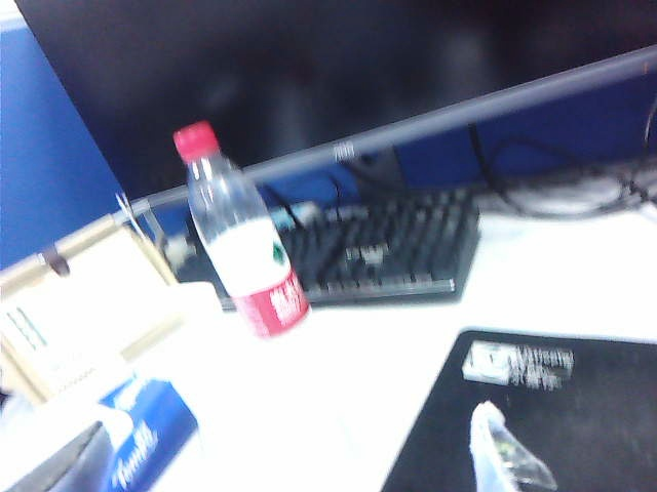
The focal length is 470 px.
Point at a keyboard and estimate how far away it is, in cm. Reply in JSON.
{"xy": [400, 248], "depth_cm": 47.2}
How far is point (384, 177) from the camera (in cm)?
59.1
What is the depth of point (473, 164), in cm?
61.3
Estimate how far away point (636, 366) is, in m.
0.307
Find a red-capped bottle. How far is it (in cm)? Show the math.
Pixel: (238, 235)
Opposite edges: (189, 125), (281, 331)
Size in the image = √((281 − 189)² + (331 − 125)²) = 226 px
Physical size ≈ 19.3 cm
Depth = focal length × physical size / size in the image = 470 × 19.3 / 226 = 40.1 cm
